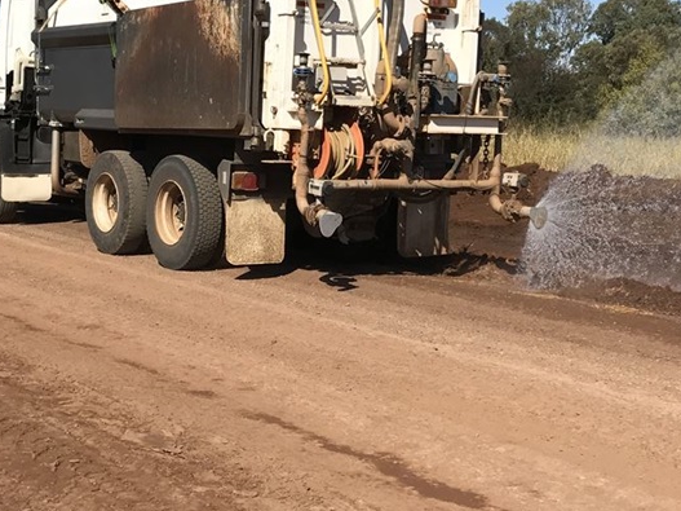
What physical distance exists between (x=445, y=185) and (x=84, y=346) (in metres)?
4.22

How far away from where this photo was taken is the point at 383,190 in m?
9.75

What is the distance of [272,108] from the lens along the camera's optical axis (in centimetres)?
947

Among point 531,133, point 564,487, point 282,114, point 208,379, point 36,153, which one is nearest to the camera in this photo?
point 564,487

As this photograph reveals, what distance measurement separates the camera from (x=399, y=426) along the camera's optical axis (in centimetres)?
555

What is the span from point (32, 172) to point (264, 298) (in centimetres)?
568

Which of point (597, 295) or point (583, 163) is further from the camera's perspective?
point (583, 163)

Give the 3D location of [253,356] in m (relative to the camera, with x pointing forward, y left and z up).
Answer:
(6.95, 0.57, -0.66)

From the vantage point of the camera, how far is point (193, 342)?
730 centimetres

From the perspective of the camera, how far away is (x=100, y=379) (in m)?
6.27

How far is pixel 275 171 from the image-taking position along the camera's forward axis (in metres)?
10.3

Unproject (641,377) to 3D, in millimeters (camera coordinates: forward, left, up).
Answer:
(6629, -1805, -733)

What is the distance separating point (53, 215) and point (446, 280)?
23.0 feet

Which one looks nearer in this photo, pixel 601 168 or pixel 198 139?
pixel 198 139

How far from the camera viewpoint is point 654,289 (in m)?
10.1

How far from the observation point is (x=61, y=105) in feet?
41.1

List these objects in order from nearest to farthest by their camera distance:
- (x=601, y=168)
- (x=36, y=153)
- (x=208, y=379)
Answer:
(x=208, y=379)
(x=36, y=153)
(x=601, y=168)

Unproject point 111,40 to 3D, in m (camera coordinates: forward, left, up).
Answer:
(11.55, 2.53, 2.37)

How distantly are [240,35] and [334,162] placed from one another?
4.65 ft

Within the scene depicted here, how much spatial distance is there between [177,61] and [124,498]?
648 cm

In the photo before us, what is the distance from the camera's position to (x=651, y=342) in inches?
304

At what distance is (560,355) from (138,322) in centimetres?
303

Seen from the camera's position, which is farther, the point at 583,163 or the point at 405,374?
the point at 583,163
